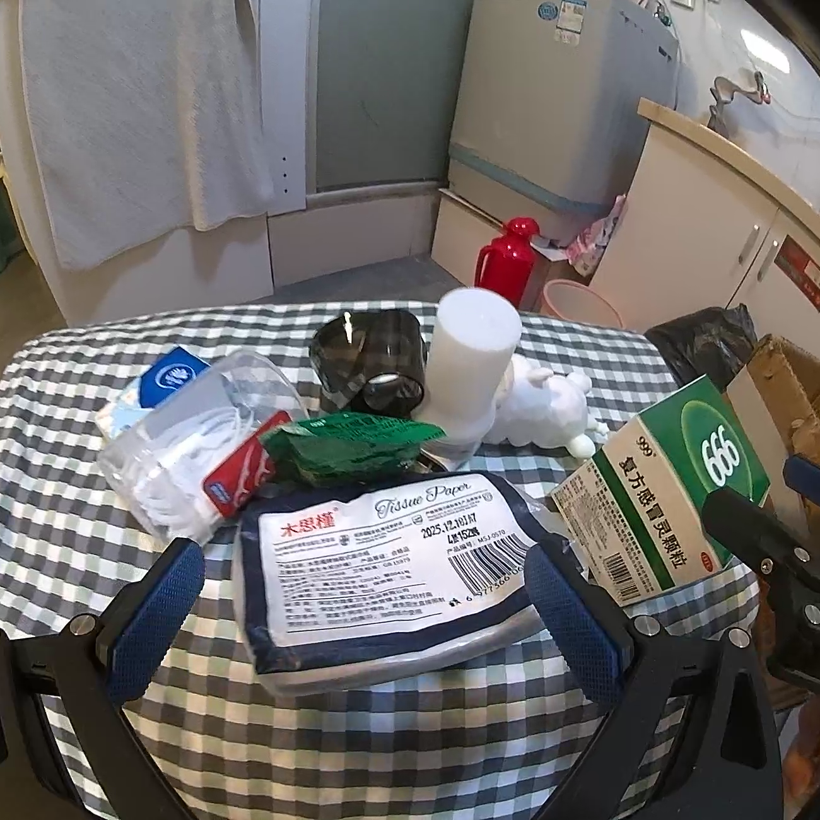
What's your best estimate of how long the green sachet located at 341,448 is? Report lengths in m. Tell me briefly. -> Roughly 0.070 meters.
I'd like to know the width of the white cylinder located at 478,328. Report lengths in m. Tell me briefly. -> 0.029 meters, roughly.
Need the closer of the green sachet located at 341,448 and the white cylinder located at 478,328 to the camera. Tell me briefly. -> The white cylinder is closer to the camera.
